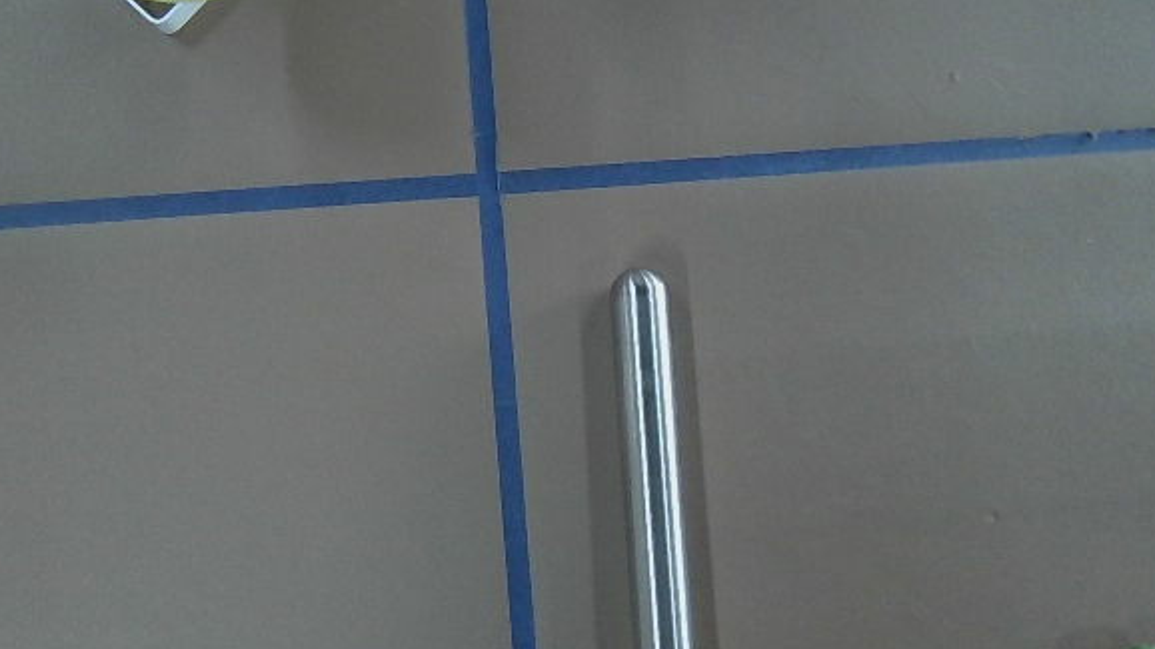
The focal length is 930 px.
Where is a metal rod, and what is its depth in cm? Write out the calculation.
Location: (638, 296)
Edges: (628, 488), (677, 484)
Apparent size = √((677 − 628)² + (488 − 484)²) = 49 px
True size ≈ 2.0 cm
Depth = focal length × true size ÷ apparent size = 930 × 2.0 ÷ 49 = 38.0 cm
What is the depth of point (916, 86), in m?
0.404
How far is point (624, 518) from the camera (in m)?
0.391
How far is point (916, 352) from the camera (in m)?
0.400
